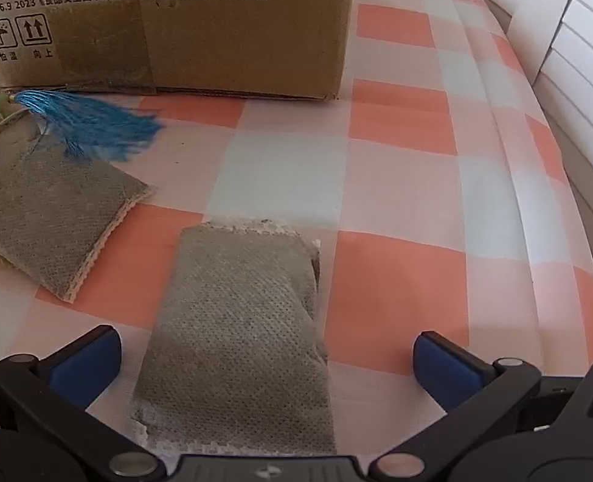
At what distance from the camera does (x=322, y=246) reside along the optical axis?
0.181 metres

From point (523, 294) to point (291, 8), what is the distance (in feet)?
0.526

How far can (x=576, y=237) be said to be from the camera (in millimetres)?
194

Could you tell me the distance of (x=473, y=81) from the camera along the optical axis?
0.263m

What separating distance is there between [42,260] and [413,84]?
8.61 inches

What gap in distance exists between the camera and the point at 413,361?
0.145 m

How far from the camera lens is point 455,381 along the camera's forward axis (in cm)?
10.9

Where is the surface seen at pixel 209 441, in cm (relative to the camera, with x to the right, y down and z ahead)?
(-2.6, 6.2, 12.8)

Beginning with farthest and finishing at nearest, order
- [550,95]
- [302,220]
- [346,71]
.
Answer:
[550,95]
[346,71]
[302,220]

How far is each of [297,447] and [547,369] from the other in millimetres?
100

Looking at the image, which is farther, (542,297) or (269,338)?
(542,297)

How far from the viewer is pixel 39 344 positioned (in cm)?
14.5

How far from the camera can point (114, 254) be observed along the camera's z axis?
173 mm

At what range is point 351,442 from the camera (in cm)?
13.4

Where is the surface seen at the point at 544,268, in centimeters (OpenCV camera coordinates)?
(11.0, 1.2, 17.9)

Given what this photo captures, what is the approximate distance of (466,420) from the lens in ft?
0.224

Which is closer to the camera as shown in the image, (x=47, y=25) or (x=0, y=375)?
(x=0, y=375)

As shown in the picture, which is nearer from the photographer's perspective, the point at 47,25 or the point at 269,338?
the point at 269,338

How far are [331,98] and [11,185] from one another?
0.526 feet

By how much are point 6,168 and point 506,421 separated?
0.630ft

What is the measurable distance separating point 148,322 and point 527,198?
182mm

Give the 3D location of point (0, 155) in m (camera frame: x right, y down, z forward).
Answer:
(-0.126, -0.036, 0.161)

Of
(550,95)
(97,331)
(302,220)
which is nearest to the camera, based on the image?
(97,331)
